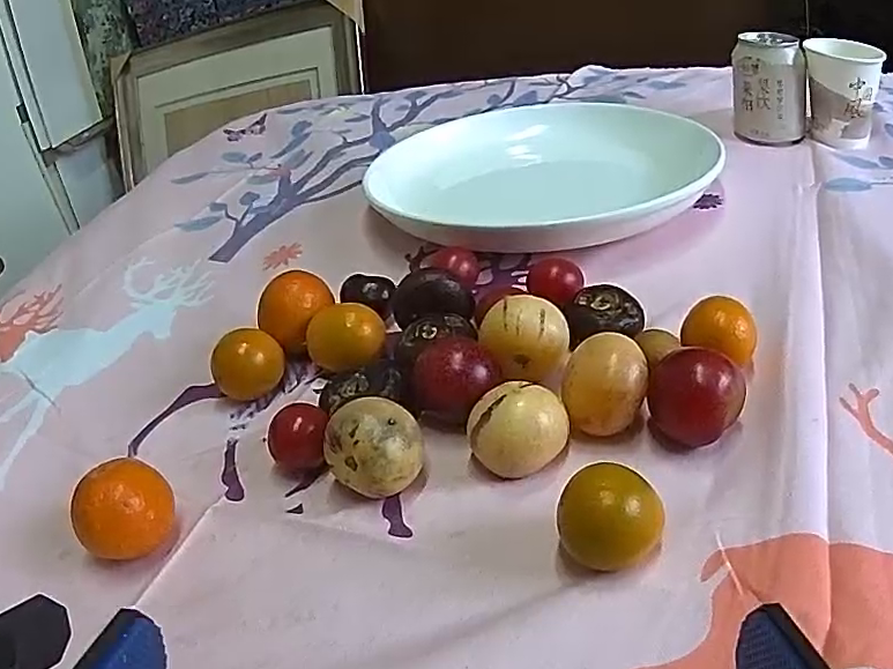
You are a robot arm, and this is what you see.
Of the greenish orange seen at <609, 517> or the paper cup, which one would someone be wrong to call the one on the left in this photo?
the paper cup
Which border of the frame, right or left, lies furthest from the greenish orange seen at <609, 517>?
left
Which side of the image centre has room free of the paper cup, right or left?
left
